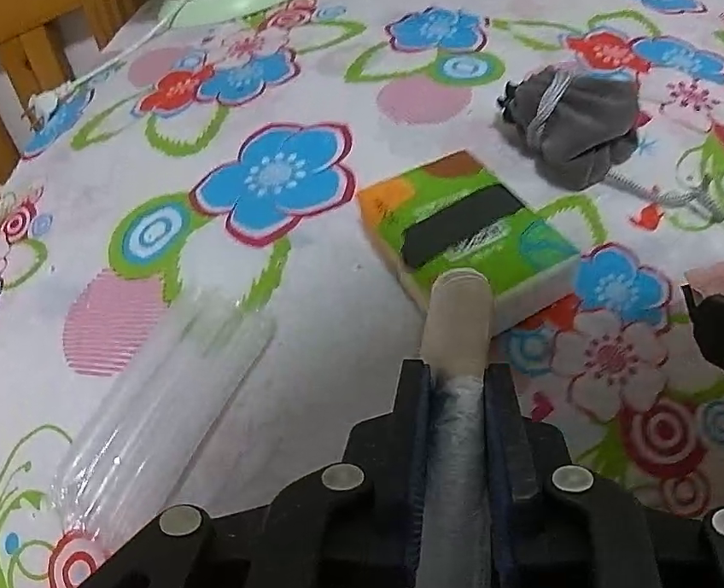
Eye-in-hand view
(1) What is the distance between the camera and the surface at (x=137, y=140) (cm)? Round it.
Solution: Around 30 centimetres.
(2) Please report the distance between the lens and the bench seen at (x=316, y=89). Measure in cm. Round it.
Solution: Somewhere near 31 centimetres.
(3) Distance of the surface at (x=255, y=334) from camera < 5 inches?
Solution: no
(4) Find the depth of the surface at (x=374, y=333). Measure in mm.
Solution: 188 millimetres from the camera.
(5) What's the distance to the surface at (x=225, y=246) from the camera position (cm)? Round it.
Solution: Close to 23 centimetres.
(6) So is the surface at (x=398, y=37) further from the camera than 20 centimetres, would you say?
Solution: yes
